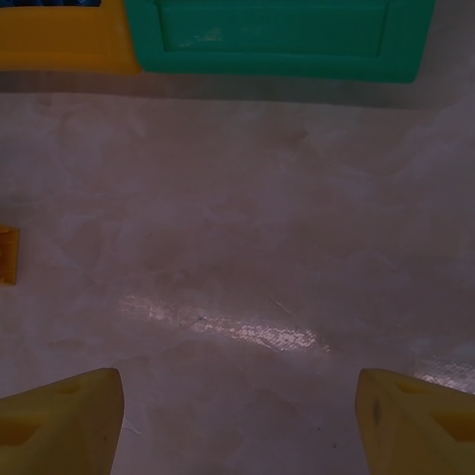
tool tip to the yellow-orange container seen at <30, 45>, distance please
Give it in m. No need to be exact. around 0.19 metres
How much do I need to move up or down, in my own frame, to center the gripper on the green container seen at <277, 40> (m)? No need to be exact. up 0.08 metres
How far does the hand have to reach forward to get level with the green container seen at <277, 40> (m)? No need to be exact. around 0.10 metres
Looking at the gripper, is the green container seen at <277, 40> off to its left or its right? right
